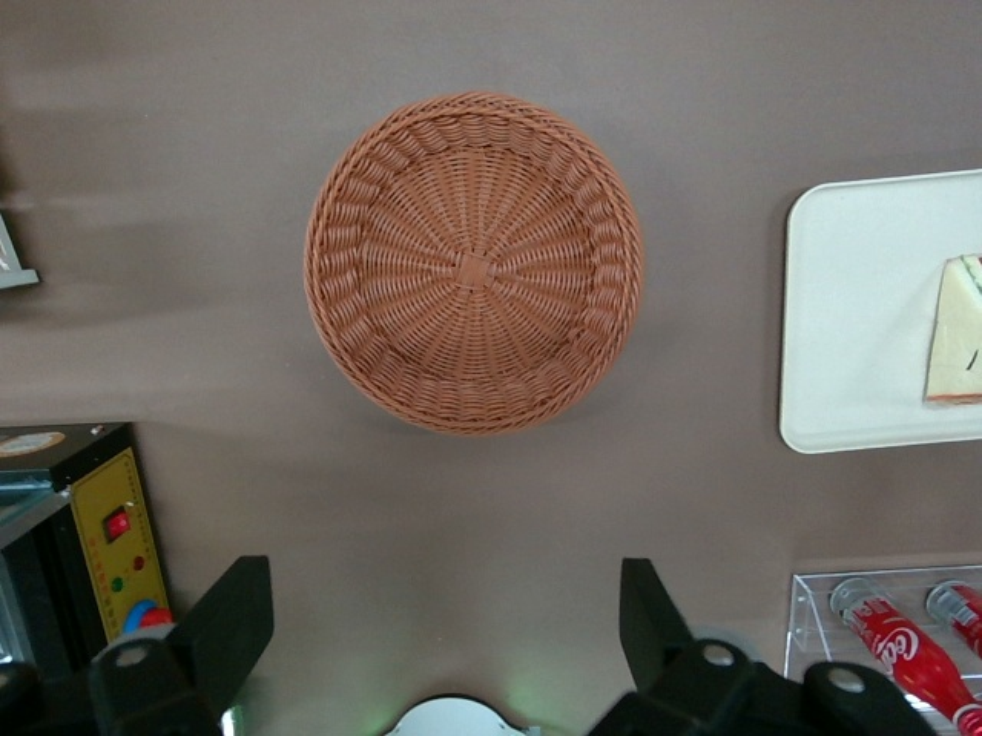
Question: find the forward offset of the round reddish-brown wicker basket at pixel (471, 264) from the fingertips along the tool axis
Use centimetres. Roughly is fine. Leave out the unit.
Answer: 41

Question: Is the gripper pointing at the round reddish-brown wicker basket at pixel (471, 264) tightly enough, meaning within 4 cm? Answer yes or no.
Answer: no

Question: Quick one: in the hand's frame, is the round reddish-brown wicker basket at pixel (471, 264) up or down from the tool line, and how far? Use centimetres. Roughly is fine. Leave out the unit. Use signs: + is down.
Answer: -9

